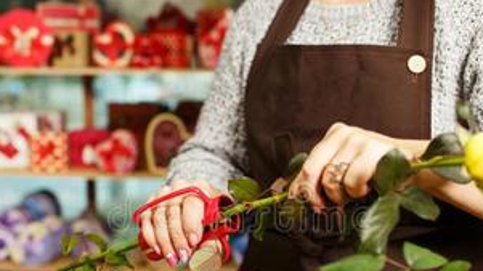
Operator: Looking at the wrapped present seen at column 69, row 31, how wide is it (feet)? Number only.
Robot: 0.6
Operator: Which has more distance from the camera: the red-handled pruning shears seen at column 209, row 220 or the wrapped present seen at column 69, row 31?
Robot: wrapped present
